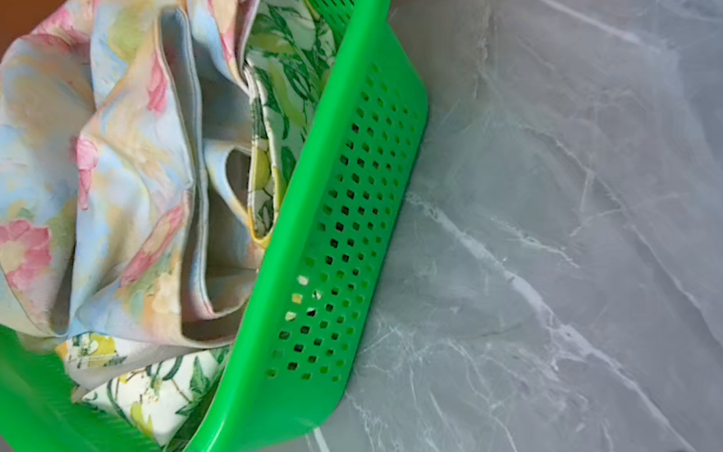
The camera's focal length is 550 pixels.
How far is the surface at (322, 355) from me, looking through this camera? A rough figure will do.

about 10 inches

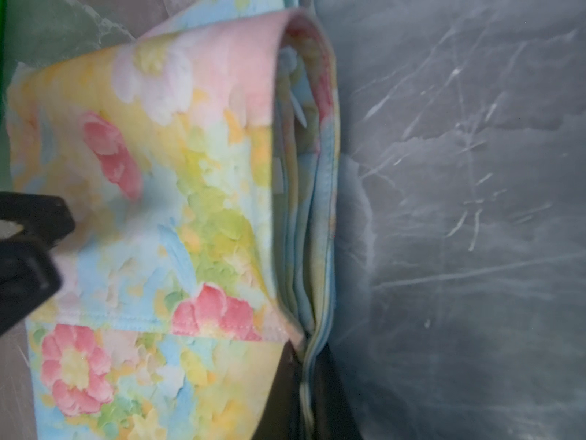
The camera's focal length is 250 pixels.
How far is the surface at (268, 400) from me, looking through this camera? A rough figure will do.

about 3 inches

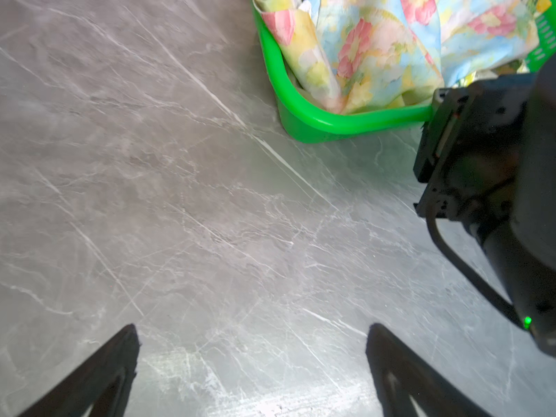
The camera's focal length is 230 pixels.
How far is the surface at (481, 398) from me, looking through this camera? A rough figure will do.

about 11 inches

